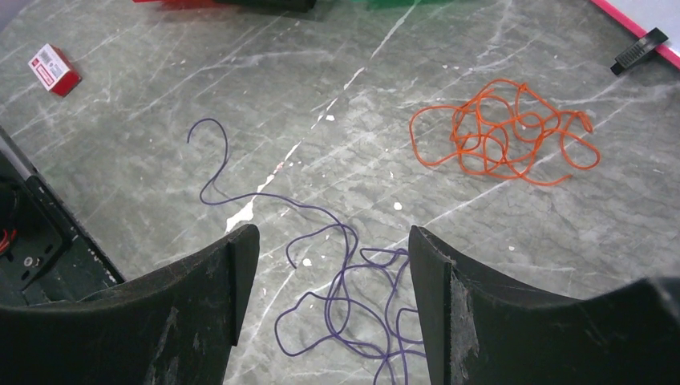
the small red box at pixel (53, 68) real width:
4 cm
the small red box at pixel (53, 68) z-depth:
43 cm
